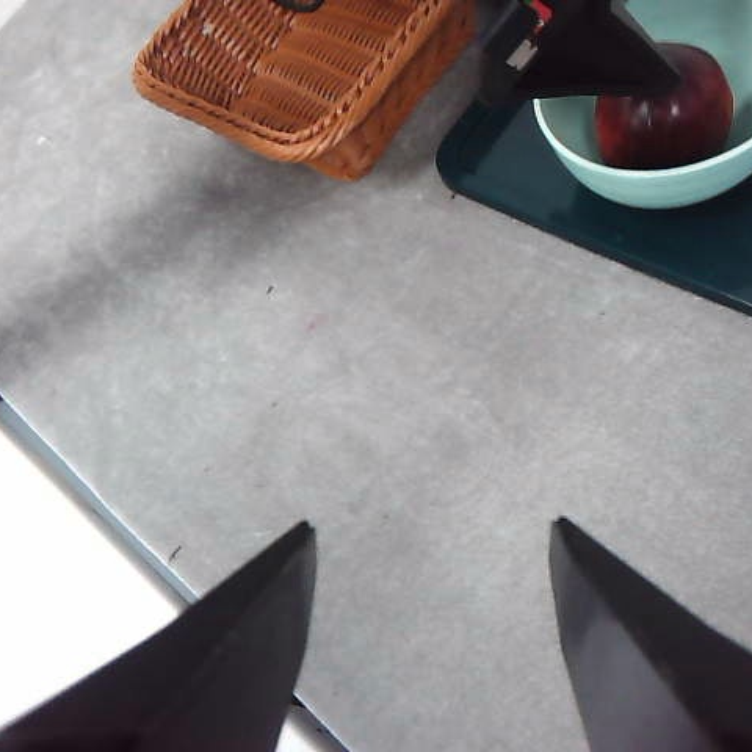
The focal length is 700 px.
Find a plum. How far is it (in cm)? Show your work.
Pixel: (668, 115)
Opposite edges: (596, 105), (733, 105)
Span in pixels = 733 − 596 = 137 px
True span ≈ 6.0 cm
Depth = focal length × true span / span in pixels = 700 × 6.0 / 137 = 30.7 cm
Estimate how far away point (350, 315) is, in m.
0.394
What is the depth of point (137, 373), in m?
0.429
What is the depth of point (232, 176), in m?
0.477
